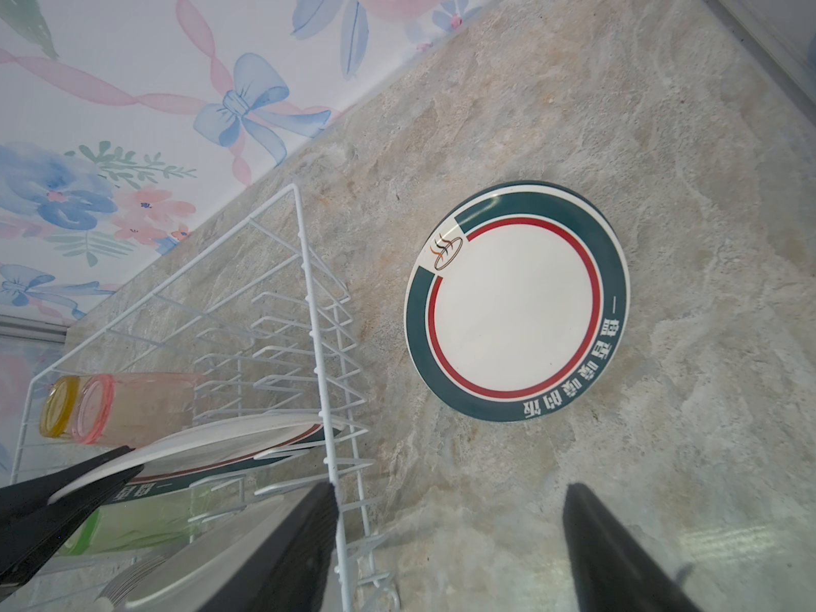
To push the pink tumbler off the nearer of the photo's left and right edges, which side of it do I poke, left or right?
Answer: right
Would the horizontal pixel coordinate of the centre be larger than that of the pink tumbler?
Answer: yes
